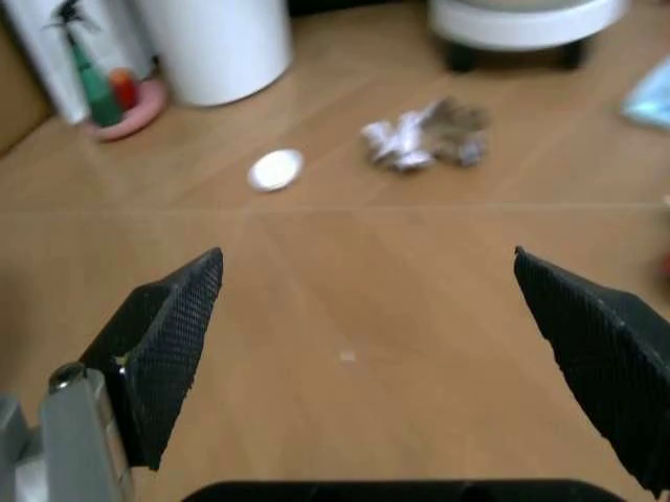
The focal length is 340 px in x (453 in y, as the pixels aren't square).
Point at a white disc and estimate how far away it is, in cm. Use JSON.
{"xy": [276, 168], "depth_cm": 67.2}
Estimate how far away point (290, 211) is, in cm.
60.6
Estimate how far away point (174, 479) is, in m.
0.375
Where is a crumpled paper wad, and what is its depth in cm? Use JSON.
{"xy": [425, 135], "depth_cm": 60.7}
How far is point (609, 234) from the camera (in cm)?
46.8
